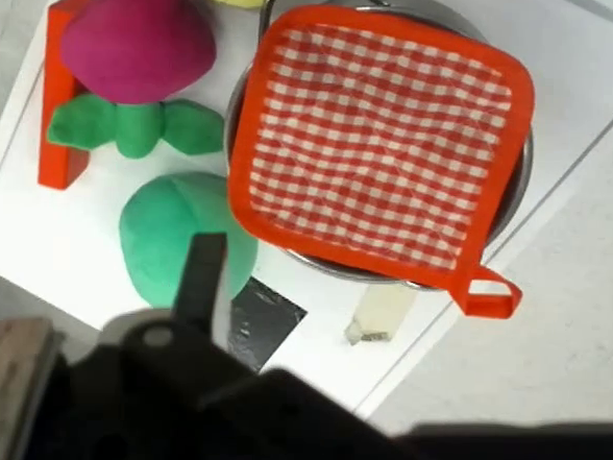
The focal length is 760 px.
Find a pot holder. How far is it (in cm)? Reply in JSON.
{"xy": [382, 142], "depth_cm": 30.4}
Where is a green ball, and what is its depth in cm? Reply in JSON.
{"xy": [169, 219], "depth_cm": 34.5}
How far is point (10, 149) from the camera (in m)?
0.40
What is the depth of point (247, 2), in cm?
30.0
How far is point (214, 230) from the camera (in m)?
0.34
